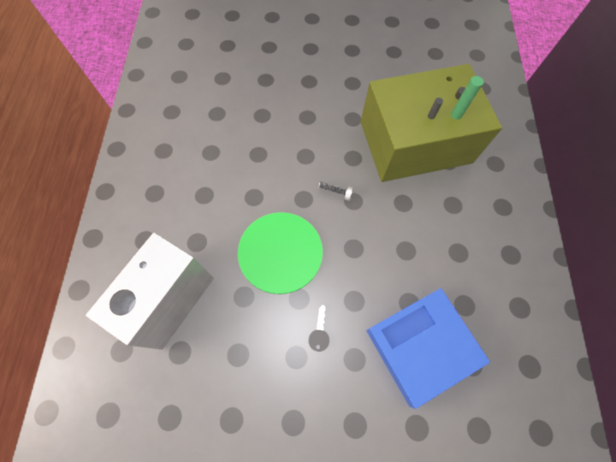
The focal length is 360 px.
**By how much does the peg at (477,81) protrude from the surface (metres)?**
0.05

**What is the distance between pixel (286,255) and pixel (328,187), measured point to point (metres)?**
0.09

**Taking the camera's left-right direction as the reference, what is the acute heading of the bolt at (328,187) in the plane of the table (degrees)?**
19

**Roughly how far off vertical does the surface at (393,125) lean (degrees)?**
90

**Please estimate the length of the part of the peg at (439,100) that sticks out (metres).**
0.02

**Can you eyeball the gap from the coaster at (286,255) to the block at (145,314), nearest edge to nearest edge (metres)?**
0.03

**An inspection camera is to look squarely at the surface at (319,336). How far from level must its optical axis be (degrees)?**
90

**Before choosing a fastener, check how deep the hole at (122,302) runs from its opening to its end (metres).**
0.04

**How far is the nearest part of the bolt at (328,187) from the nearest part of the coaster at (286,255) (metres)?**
0.04

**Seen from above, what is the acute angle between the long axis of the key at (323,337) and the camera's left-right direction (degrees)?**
89

